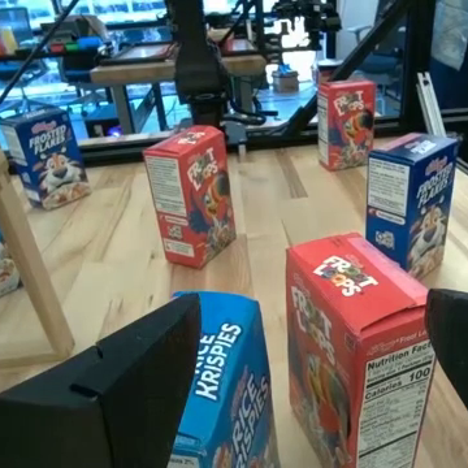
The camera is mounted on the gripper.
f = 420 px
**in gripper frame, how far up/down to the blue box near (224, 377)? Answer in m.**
The TCP, moving up or down in the gripper's frame to center on the blue box near (224, 377), needs to go 0.042 m down.

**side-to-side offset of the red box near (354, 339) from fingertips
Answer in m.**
Roughly 0.022 m right for the red box near (354, 339).

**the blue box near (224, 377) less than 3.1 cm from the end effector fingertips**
No.

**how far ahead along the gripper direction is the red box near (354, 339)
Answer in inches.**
The red box near (354, 339) is 1.9 in ahead.

